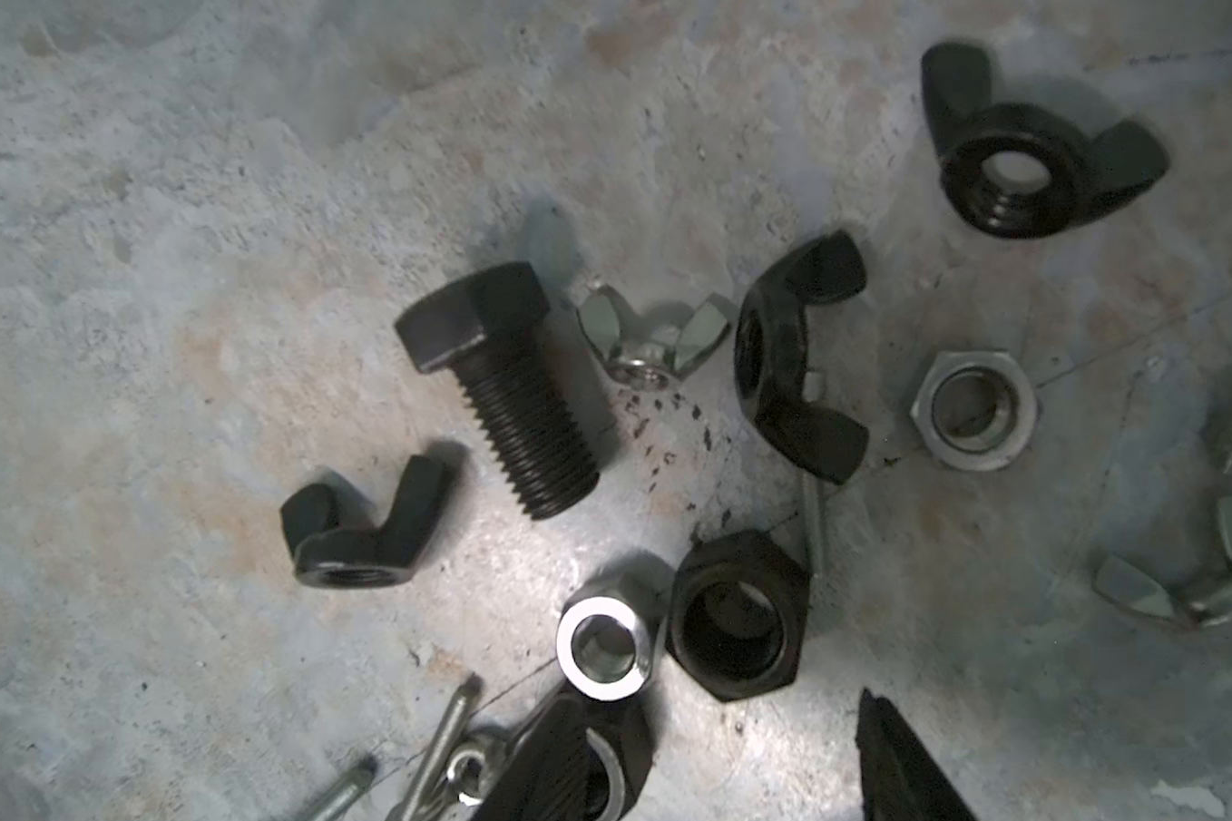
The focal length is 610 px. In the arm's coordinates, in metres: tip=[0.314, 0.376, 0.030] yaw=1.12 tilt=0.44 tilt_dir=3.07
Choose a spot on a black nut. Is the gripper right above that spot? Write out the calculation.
Black nut: pixel (742, 590)
Going straight down, the gripper lands at: (714, 691)
Gap right in the picture ≈ 0.005 m
Gap up in the picture ≈ 0.016 m
Picture right, in the arm's axes = (cos(yaw), sin(yaw)) = (cos(1.12), sin(1.12)) = (0.436, 0.900)
Picture up, in the arm's axes = (-sin(yaw), cos(yaw)) = (-0.900, 0.436)
Move = gap right · picture right + gap up · picture up = 0.005 · (0.436, 0.900) + 0.016 · (-0.900, 0.436) = (-0.012, 0.011) m
New position = tip + move = (0.314, 0.376) + (-0.012, 0.011) = (0.302, 0.387) m
Distance to move = √((-0.012)² + 0.011²) = 0.016 m
Lined up (within 0.02 m)? 0.016 < 0.02, so yes
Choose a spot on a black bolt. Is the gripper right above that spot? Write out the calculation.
Black bolt: pixel (464, 329)
Going straight down, the gripper lands at: (714, 691)
Gap right in the picture ≈ -0.037 m
Gap up in the picture ≈ 0.059 m
Picture right, in the arm's axes = (cos(yaw), sin(yaw)) = (cos(1.12), sin(1.12)) = (0.436, 0.900)
Picture up, in the arm's axes = (-sin(yaw), cos(yaw)) = (-0.900, 0.436)
Move = gap right · picture right + gap up · picture up = -0.037 · (0.436, 0.900) + 0.059 · (-0.900, 0.436) = (-0.069, -0.008) m
New position = tip + move = (0.314, 0.376) + (-0.069, -0.008) = (0.245, 0.368) m
Distance to move = √((-0.069)² + (-0.008)²) = 0.069 m
Lined up (within 0.02 m)? 0.069 ≥ 0.02, so no
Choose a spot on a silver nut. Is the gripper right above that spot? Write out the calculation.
Silver nut: pixel (972, 412)
Going straight down, the gripper lands at: (714, 691)
Gap right in the picture ≈ 0.044 m
Gap up in the picture ≈ 0.046 m
Picture right, in the arm's axes = (cos(yaw), sin(yaw)) = (cos(1.12), sin(1.12)) = (0.436, 0.900)
Picture up, in the arm's axes = (-sin(yaw), cos(yaw)) = (-0.900, 0.436)
Move = gap right · picture right + gap up · picture up = 0.044 · (0.436, 0.900) + 0.046 · (-0.900, 0.436) = (-0.022, 0.060) m
New position = tip + move = (0.314, 0.376) + (-0.022, 0.060) = (0.292, 0.436) m
Distance to move = √((-0.022)² + 0.060²) = 0.064 m
Lined up (within 0.02 m)? 0.064 ≥ 0.02, so no
